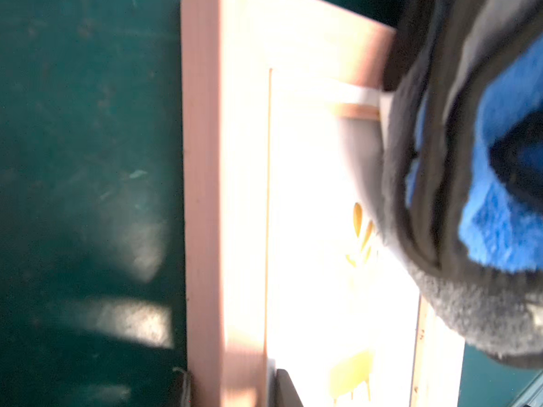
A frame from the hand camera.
Input: Still short of the cloth at pixel (541, 168) after the jaws advance 6 centimetres straight ahead? Write 1 for yes and 0 for no.
Output: 0
Input: How far laterally do the gripper fingers have to travel to be aligned with the cloth at pixel (541, 168)? Answer in centimetres. A rough figure will do. Don't use digits.
Output: ten centimetres to the right
Input: Q: Based on the wrist camera image, which vertical direction must the end effector shift to point directly at the cloth at pixel (541, 168)?
Output: up
